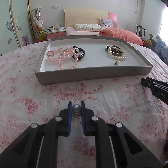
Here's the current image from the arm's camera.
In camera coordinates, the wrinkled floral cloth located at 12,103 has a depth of 111 millimeters.
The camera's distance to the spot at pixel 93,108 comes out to 127 millimeters.
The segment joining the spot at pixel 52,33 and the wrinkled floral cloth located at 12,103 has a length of 1859 millimeters.
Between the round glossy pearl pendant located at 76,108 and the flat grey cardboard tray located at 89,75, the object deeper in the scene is the flat grey cardboard tray.
